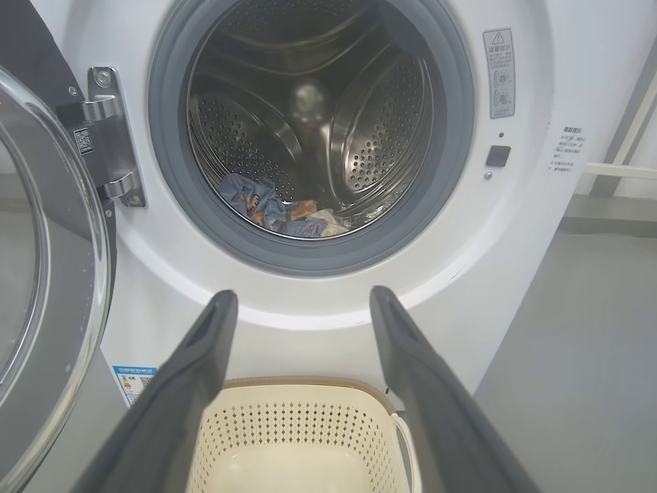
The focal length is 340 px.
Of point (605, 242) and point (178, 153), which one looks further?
point (605, 242)

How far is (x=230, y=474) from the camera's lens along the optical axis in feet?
1.56

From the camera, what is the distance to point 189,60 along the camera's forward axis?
0.28 meters

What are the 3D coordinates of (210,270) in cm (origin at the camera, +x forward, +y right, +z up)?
(40.2, -14.5, -3.0)

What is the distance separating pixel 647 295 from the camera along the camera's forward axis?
3.114ft

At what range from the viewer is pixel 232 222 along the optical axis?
399 millimetres

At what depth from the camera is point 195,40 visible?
273 millimetres

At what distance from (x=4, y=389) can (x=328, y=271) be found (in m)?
0.31

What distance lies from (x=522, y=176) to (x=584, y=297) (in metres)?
0.78

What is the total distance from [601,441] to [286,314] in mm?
566

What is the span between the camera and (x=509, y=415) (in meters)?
0.59

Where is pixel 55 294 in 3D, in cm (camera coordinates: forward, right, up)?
(24.2, -21.1, -3.8)

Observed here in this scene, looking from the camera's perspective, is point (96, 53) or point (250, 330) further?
point (250, 330)

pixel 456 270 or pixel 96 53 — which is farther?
pixel 456 270

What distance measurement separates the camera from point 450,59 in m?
0.29

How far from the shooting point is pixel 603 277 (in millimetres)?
1026

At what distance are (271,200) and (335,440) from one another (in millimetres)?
381
